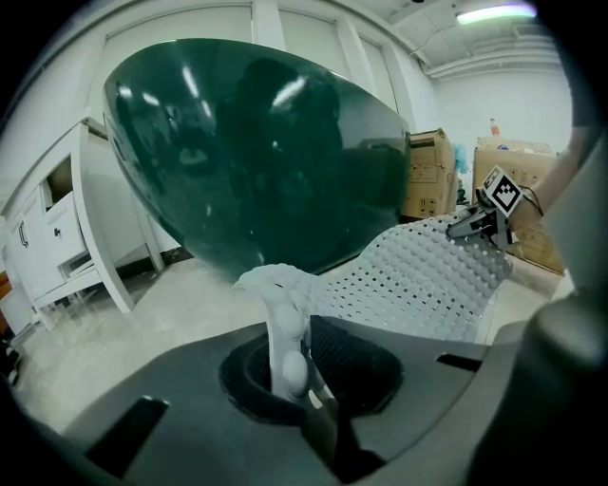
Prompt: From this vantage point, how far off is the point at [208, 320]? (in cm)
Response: 31.8 centimeters from the camera.

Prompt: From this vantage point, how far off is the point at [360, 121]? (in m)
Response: Approximately 0.306 meters.

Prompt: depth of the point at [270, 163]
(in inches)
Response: Roughly 9.7 inches.

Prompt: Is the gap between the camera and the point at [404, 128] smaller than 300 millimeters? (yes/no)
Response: no

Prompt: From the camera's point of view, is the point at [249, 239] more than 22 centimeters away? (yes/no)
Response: yes

